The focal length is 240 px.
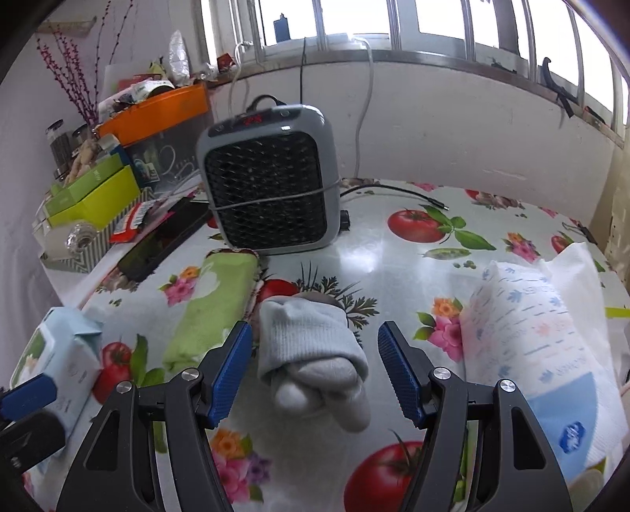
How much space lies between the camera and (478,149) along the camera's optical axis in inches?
13.30

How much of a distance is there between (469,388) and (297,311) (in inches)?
3.56

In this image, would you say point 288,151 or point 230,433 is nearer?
point 230,433

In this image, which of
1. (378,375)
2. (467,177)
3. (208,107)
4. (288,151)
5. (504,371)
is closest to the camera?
(504,371)

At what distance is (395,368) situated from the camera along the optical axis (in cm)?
8.8

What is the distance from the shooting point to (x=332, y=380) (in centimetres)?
10.2

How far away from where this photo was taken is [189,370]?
0.076m

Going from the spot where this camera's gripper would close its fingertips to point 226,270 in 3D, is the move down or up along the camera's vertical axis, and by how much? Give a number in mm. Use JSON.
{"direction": "up", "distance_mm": 32}

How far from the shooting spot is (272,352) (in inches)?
4.46

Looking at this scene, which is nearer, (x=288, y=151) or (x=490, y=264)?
(x=490, y=264)

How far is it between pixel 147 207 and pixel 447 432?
43.3 centimetres

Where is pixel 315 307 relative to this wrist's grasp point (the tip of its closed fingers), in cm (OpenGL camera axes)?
(0.0, 1.2, -0.4)

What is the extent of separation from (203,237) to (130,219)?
6.69 inches

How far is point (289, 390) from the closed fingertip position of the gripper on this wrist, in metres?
0.037

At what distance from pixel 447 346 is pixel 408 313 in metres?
0.041

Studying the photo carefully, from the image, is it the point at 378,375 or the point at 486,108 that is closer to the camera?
the point at 378,375

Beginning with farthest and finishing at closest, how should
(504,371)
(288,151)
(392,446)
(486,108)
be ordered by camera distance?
(486,108) > (288,151) > (392,446) > (504,371)

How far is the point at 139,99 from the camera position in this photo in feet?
0.976

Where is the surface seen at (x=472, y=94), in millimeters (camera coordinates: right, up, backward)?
(280, 300, -277)

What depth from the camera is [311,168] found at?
0.175 metres

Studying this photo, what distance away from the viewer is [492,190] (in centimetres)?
37.3

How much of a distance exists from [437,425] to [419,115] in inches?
18.10

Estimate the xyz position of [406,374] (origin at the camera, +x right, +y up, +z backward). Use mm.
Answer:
(34, -40, -78)

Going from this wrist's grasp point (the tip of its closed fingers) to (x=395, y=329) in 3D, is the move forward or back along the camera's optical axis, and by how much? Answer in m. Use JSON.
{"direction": "back", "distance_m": 0.024}

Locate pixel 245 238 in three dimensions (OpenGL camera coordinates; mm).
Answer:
(-61, 24, -212)

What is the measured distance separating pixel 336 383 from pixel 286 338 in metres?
0.033

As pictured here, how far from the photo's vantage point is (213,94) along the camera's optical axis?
17.06 inches
